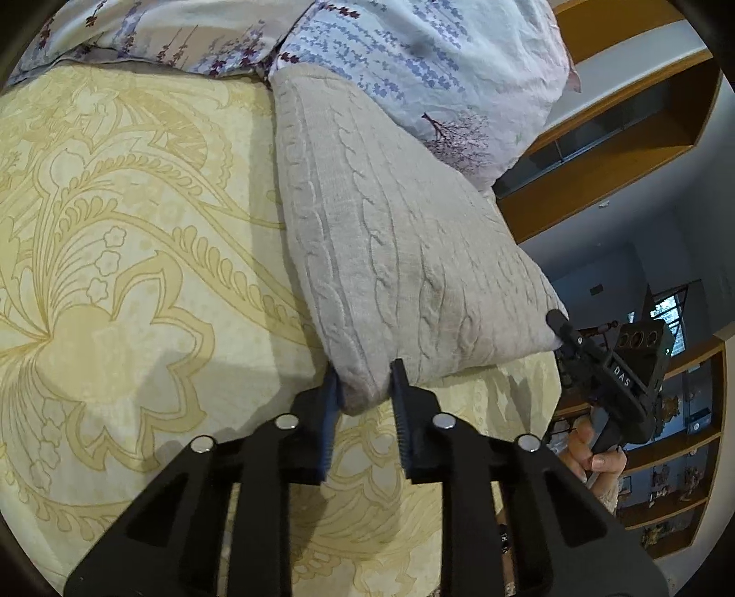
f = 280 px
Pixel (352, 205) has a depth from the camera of 13.3 cm.
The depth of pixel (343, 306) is 12.0 cm.
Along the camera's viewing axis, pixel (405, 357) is 13.6 cm out.
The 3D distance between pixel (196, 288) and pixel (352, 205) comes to 8.3 cm.
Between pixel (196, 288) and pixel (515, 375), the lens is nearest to pixel (196, 288).
